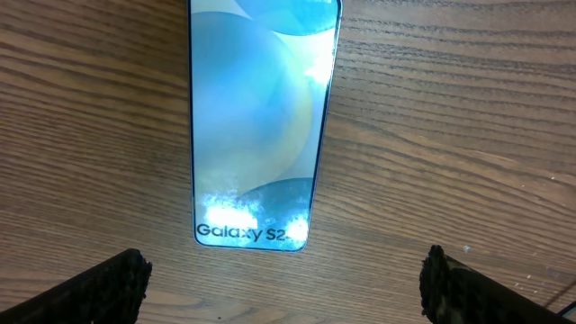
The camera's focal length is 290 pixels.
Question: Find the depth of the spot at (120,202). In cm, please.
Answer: 19.0 cm.

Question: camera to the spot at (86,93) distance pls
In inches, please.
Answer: Roughly 6.4 in from the viewpoint.

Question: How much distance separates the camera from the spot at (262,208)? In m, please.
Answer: Approximately 0.184 m.

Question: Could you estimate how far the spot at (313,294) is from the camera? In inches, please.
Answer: Somewhere near 9.0 in.

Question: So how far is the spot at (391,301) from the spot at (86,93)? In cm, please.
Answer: Somewhere around 25.6 cm.

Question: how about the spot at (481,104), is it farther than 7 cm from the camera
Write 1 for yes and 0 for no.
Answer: 1

